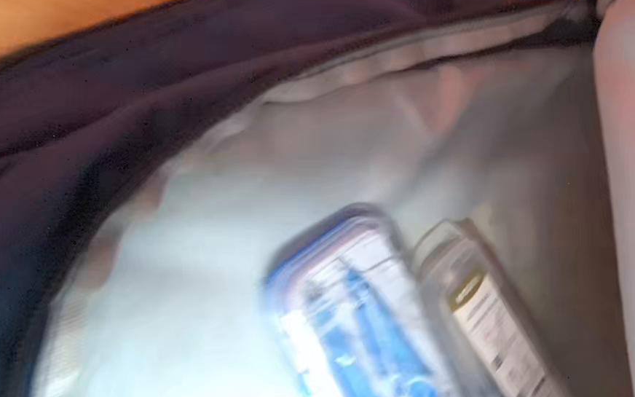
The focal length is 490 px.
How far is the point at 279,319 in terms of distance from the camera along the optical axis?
0.18 metres

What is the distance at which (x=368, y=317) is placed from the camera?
183 millimetres

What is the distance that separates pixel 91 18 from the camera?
0.710 ft

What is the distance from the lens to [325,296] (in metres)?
0.18

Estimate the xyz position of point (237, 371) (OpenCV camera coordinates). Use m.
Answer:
(-0.023, 0.053, 0.186)

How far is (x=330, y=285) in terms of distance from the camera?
183 millimetres

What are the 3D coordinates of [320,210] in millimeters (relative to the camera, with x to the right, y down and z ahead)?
(3, 3, 187)

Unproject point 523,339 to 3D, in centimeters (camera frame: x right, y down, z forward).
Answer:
(8.2, 5.3, 18.6)

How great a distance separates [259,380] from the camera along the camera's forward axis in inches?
7.36

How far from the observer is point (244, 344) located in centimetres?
18.7

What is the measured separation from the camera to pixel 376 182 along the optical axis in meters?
0.19

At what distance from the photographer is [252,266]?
187 millimetres
